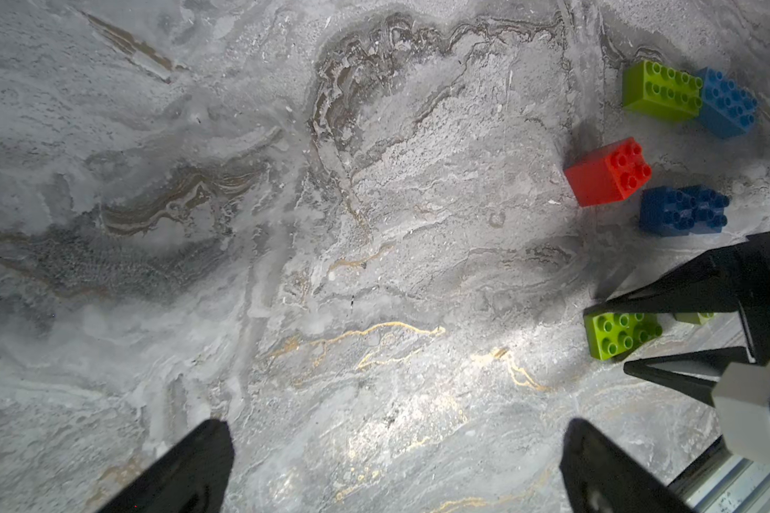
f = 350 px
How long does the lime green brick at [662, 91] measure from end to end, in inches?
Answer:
Roughly 2.8 inches.
